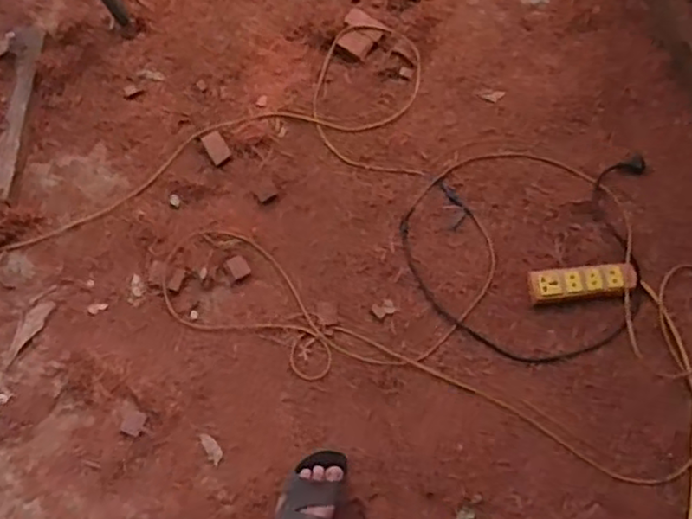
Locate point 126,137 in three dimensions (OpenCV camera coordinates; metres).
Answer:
(-0.467, -0.260, 1.438)

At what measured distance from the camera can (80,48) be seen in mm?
1488

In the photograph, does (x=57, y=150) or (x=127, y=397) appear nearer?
(x=127, y=397)

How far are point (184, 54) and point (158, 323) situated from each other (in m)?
0.60

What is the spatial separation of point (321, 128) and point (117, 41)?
51.0 centimetres

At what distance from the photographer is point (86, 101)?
1.46 metres

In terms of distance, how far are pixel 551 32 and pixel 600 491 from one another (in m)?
0.96

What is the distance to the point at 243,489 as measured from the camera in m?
1.21

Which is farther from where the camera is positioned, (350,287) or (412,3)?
(412,3)

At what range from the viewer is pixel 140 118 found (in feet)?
4.75

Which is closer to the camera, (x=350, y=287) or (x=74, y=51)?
(x=350, y=287)

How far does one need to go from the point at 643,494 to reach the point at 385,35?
1.04 meters

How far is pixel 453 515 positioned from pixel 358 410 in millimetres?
246

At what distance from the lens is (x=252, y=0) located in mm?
1549

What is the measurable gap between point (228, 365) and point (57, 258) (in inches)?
16.48

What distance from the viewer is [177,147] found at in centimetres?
142.1

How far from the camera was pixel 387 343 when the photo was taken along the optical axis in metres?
1.27

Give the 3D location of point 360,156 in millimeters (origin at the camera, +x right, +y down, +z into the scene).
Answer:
(30, -212, 1393)

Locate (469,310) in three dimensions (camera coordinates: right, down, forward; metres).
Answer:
(0.233, 0.095, 1.272)

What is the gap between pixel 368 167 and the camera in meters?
1.39

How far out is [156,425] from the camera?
4.073ft
